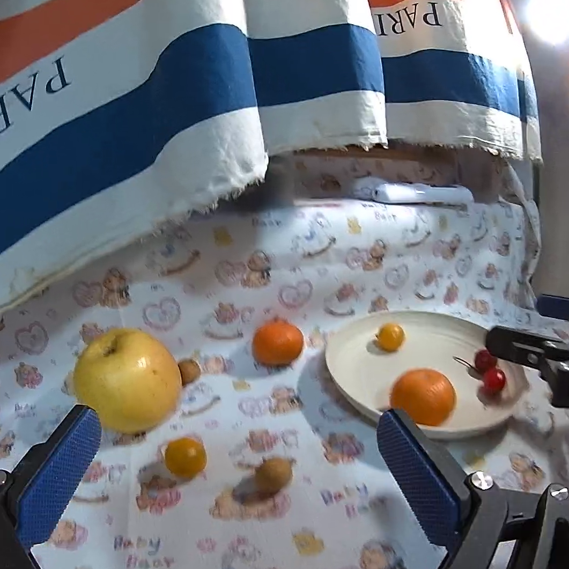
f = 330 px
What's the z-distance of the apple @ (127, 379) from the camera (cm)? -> 21.8
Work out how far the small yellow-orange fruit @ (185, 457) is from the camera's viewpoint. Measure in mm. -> 197
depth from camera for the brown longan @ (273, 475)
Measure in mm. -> 180
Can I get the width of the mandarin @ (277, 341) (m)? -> 0.047
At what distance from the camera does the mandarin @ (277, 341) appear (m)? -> 0.300
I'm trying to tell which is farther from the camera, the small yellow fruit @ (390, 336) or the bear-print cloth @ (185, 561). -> small yellow fruit
